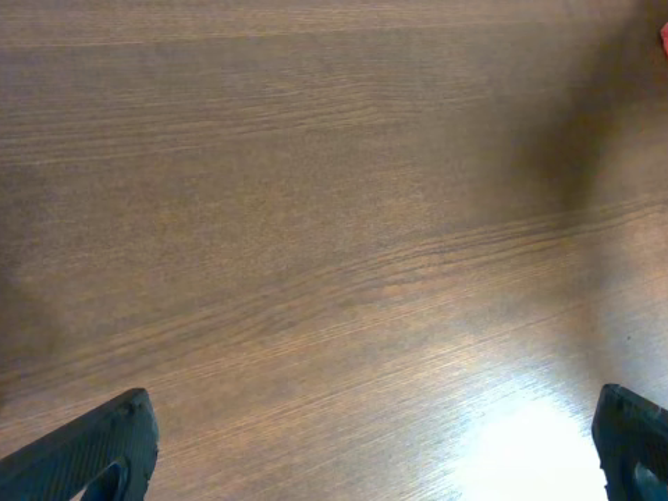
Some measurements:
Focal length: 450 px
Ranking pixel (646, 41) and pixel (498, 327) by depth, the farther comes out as pixel (646, 41).
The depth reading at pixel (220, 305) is 0.366 m.
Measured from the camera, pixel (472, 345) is 0.408 m away.
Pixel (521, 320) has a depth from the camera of 0.427 m.
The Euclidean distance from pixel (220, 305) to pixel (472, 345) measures 0.225 m.
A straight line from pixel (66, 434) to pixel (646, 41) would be 0.773 m long.
